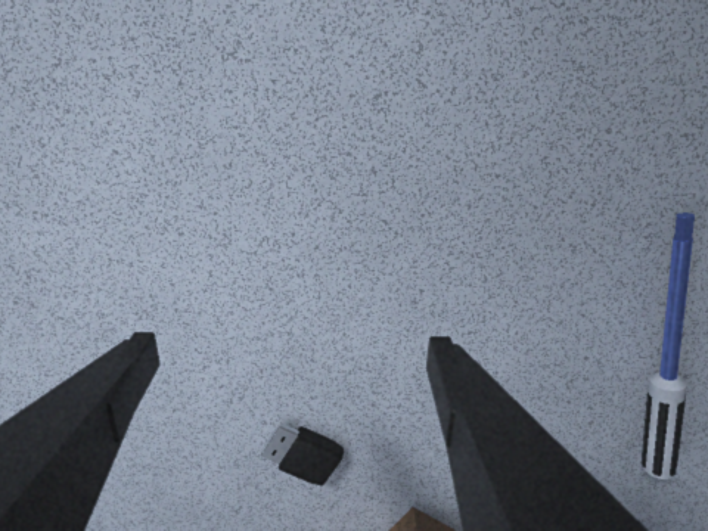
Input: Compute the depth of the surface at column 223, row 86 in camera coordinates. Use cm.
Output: 17.9 cm
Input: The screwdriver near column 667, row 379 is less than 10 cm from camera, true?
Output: No
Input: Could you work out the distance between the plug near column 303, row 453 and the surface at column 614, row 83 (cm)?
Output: 20.4 cm
